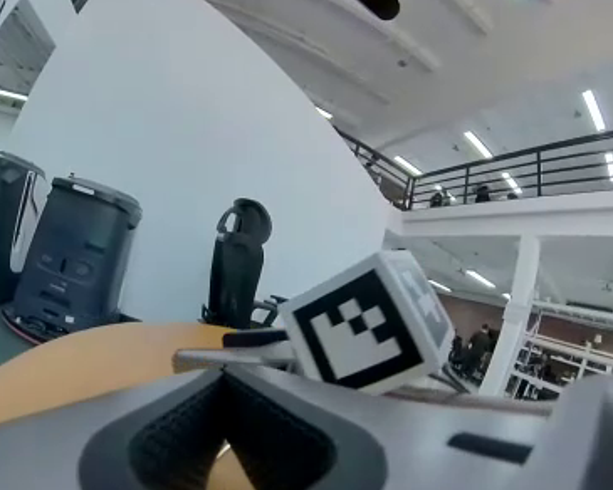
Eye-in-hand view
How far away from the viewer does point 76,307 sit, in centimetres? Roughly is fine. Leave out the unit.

103

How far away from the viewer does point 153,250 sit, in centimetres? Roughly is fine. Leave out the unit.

184

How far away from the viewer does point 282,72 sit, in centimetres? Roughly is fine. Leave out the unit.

246

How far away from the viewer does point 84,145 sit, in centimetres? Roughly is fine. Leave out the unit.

151

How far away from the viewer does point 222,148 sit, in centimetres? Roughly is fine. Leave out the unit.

213

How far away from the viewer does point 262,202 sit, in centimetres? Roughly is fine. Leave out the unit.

234

